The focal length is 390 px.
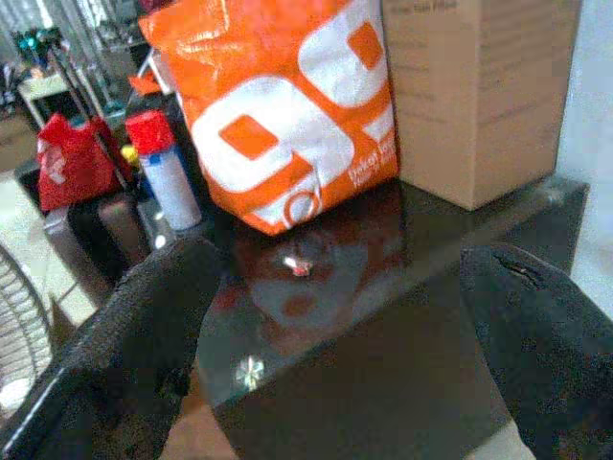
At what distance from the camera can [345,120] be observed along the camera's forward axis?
531 millimetres

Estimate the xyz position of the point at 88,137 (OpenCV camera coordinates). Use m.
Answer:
(-0.624, -0.265, 1.094)

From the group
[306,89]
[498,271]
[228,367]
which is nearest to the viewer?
[498,271]

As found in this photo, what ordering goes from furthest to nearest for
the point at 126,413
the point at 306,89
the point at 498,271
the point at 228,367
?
the point at 306,89 > the point at 228,367 > the point at 498,271 > the point at 126,413

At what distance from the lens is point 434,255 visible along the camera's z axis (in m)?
0.488

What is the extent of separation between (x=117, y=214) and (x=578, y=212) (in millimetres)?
1116

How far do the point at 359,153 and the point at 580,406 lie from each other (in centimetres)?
52.7

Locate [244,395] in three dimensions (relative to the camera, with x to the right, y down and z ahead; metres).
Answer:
(-0.063, 0.161, 0.382)

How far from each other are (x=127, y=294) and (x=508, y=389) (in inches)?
3.07

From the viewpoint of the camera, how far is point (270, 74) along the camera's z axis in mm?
466

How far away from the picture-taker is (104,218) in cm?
113.2

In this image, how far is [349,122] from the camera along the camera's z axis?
1.758 ft

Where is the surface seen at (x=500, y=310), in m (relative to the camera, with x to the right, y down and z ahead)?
(0.040, 0.017, 0.081)

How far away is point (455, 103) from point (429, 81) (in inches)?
1.95

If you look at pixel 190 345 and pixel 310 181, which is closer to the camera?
pixel 190 345

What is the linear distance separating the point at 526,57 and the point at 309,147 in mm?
275

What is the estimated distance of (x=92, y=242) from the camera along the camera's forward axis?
1.149 meters

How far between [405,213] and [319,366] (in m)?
0.264

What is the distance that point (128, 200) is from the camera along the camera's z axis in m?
1.156

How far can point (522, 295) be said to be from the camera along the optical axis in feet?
0.249

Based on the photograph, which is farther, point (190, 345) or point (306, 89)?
point (306, 89)

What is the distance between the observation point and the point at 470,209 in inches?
21.21

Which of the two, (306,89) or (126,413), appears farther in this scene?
(306,89)
